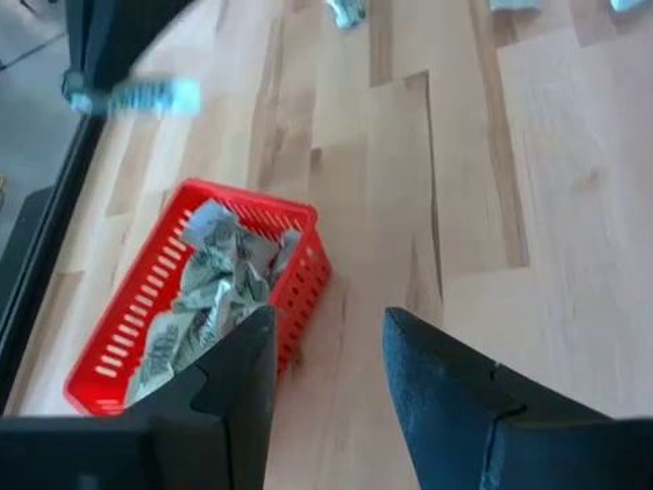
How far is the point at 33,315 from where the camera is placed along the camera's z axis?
37.6cm

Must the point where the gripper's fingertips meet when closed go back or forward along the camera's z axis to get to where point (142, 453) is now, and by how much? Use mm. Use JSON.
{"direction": "back", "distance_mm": 76}

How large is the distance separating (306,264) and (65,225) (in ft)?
1.027

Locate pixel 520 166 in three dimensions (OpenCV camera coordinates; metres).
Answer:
(0.106, -0.043, 0.251)

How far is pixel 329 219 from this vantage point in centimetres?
29.0

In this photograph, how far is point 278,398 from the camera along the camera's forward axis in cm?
24.9

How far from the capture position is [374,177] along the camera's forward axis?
0.951ft

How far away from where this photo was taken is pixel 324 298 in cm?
26.5

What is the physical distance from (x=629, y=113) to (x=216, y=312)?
0.771 feet

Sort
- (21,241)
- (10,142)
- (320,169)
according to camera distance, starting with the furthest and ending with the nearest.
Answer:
(10,142) → (21,241) → (320,169)

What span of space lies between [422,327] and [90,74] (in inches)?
6.29

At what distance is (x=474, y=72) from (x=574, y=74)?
0.057 metres

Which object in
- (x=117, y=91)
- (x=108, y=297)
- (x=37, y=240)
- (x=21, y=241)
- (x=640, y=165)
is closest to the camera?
(x=117, y=91)

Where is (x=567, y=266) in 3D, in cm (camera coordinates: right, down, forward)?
(11.4, 1.0, 21.8)

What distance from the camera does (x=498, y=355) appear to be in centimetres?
21.3

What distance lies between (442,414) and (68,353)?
1.166 feet

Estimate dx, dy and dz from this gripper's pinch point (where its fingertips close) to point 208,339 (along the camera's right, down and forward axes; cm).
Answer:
(-6.4, 3.0, 12.1)

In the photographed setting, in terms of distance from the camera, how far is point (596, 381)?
19.3cm

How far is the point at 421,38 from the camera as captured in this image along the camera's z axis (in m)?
0.327

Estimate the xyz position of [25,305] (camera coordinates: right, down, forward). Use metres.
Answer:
(-0.273, 0.055, 0.375)

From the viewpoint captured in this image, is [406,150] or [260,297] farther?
[406,150]

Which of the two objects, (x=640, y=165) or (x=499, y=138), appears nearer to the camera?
(x=640, y=165)

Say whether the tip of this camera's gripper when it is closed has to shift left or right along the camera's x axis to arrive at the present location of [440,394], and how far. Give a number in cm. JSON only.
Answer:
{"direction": "right", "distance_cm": 1.8}

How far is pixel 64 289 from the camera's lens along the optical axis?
37.8 centimetres

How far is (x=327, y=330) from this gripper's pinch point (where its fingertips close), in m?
0.148

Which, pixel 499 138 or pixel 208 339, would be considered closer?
pixel 208 339

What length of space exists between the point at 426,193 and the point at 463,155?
31 mm
